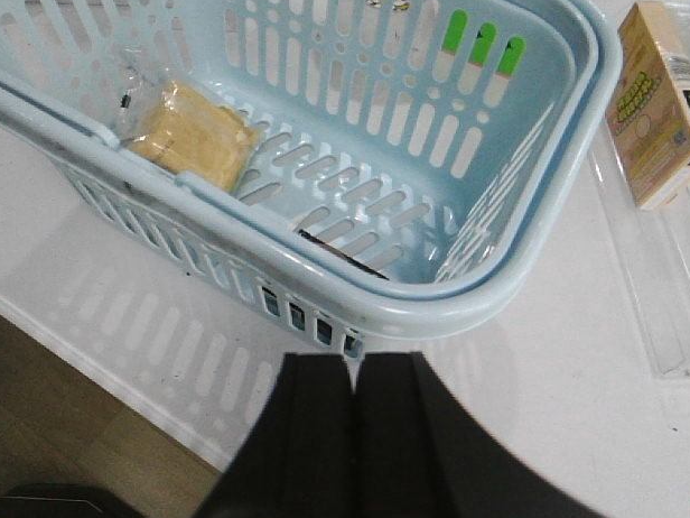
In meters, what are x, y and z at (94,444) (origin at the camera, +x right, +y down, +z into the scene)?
(-0.466, 0.345, 1.044)

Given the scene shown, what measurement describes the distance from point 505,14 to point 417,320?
208mm

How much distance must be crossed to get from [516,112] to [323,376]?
0.966ft

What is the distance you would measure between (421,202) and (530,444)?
0.192 meters

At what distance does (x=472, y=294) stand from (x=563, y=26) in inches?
7.14

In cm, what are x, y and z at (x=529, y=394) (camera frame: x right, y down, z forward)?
(12.7, 9.3, 38.5)

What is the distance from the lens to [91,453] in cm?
103.6

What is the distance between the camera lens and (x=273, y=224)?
21.4 cm

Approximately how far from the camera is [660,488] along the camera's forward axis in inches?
14.32

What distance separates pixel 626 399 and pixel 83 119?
378mm

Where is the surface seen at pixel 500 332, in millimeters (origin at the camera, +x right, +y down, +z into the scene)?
(113, 53, 404)

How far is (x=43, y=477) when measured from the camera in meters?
1.011

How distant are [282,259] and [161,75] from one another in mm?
287

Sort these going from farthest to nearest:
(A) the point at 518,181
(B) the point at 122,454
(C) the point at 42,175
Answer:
(B) the point at 122,454 > (C) the point at 42,175 > (A) the point at 518,181

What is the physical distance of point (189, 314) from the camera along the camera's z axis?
38.9 centimetres

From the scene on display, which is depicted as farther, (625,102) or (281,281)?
(625,102)

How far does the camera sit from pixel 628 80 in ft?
1.533

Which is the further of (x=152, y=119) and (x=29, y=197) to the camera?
(x=29, y=197)

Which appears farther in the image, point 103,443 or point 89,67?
point 103,443

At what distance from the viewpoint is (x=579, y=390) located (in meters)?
0.389

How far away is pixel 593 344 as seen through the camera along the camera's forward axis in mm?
407

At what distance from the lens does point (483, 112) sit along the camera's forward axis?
1.223ft

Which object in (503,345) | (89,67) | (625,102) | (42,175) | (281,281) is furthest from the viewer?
(625,102)
